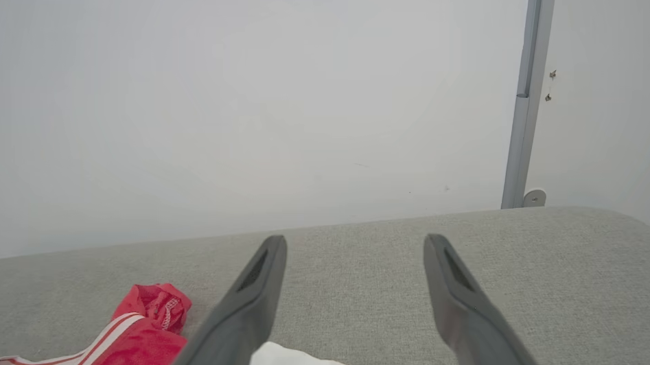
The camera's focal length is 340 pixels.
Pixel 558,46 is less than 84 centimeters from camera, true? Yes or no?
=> yes
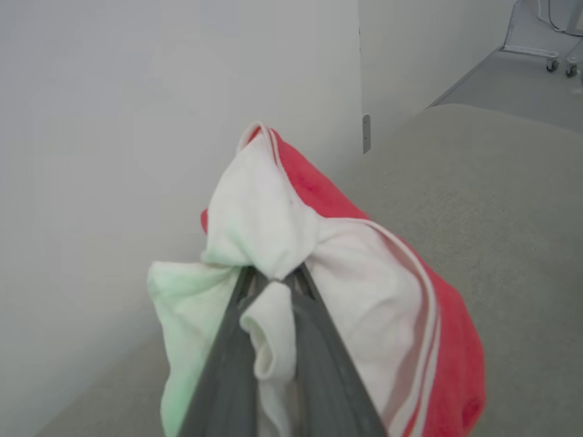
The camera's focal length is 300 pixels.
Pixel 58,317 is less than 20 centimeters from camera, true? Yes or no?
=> no
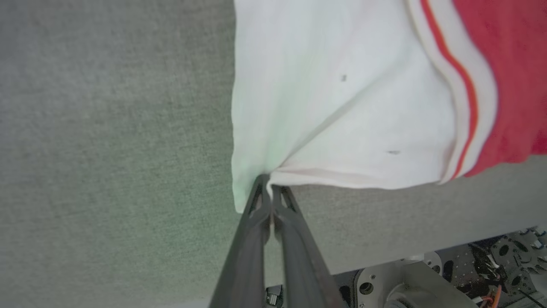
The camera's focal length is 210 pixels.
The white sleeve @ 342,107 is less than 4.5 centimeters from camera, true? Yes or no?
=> no
